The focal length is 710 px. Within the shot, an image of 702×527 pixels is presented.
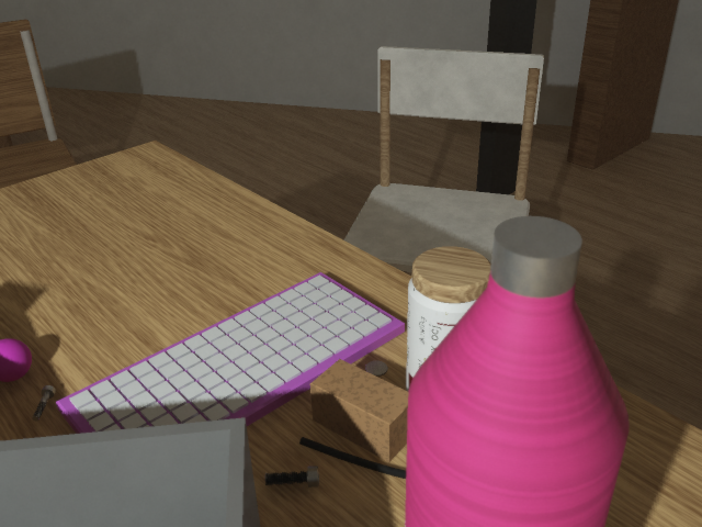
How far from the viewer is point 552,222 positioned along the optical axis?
0.26 m

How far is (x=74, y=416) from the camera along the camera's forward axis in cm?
60.1

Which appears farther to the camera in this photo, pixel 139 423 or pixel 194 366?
pixel 194 366

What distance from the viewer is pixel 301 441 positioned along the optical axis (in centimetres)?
58.2

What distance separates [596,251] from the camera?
2.58 m

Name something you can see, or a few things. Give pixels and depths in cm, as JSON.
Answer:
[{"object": "box", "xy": [361, 408], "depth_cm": 55.9}, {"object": "keyboard", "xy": [238, 362], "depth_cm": 65.0}, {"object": "bolt", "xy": [295, 478], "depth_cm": 54.2}]

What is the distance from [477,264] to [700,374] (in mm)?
1751

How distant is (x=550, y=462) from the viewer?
25.3 centimetres

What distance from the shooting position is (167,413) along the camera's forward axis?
601 millimetres

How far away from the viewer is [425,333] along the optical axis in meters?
0.53

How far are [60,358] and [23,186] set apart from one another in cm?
43.4

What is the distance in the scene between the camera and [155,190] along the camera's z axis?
1.00m

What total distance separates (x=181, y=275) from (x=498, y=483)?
2.004 feet

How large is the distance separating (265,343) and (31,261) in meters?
0.35

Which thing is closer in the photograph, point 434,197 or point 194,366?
point 194,366

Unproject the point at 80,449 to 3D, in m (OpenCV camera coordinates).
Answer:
(-0.165, 0.113, 0.432)

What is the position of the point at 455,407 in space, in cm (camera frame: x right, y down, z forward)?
(3.9, 5.4, 26.4)

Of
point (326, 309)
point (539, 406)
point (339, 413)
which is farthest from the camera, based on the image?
point (326, 309)
